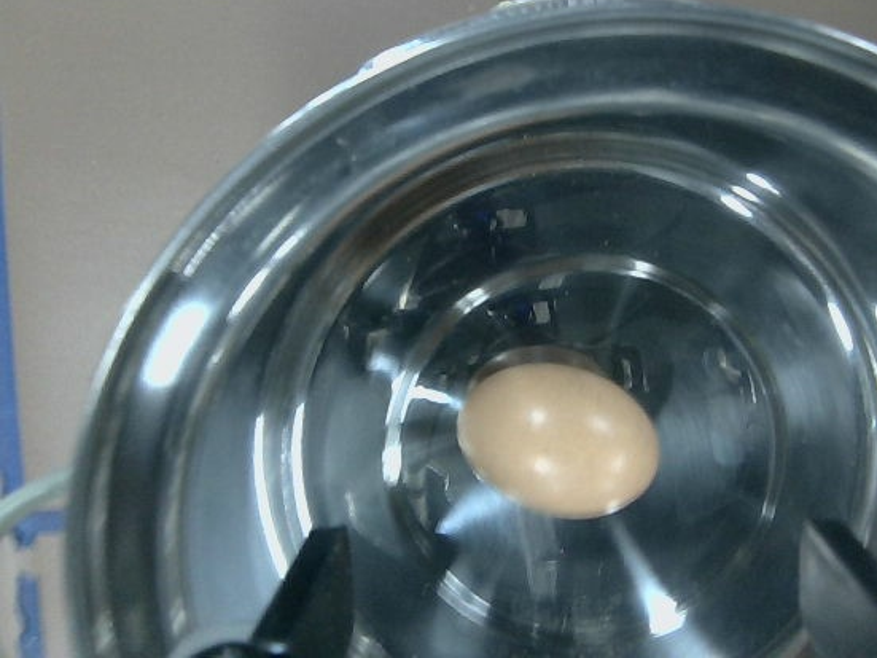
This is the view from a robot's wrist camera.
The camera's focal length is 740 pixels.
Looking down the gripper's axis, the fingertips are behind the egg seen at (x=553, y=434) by 53 mm.
